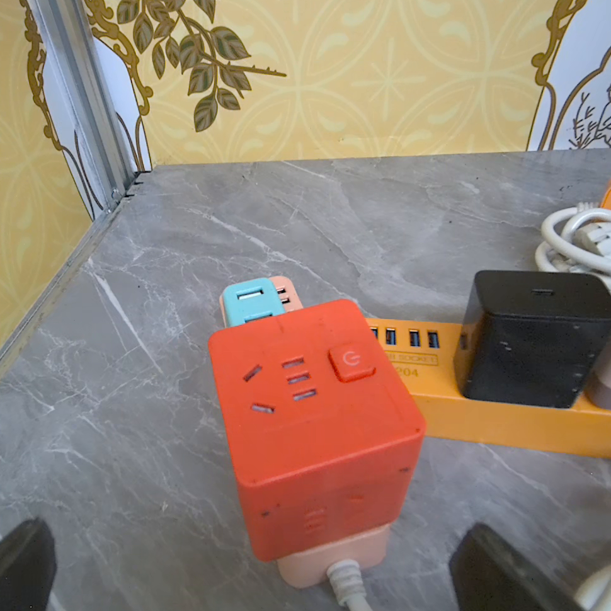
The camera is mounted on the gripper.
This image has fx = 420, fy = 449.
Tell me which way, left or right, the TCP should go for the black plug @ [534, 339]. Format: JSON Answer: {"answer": "right"}
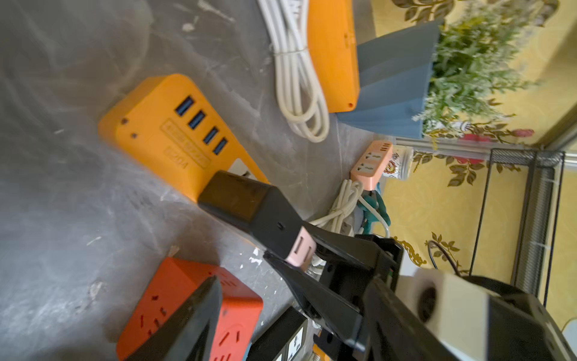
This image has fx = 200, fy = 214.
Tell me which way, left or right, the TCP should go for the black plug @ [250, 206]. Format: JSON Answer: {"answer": "left"}
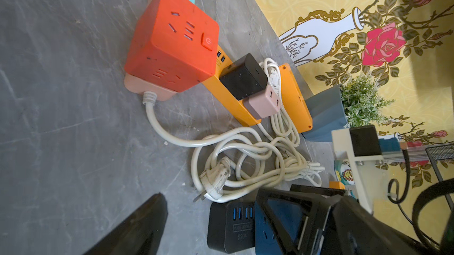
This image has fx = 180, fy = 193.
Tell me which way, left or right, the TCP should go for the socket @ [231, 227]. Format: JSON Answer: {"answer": "left"}
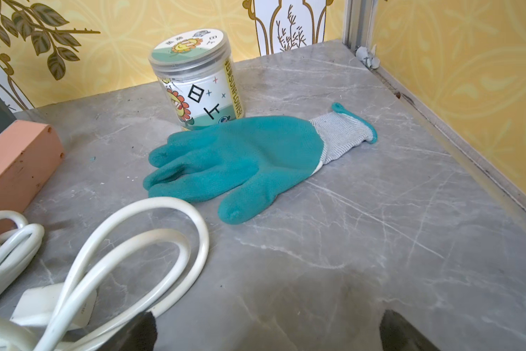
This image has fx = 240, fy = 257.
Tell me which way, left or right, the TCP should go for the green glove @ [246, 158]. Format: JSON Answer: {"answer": "left"}
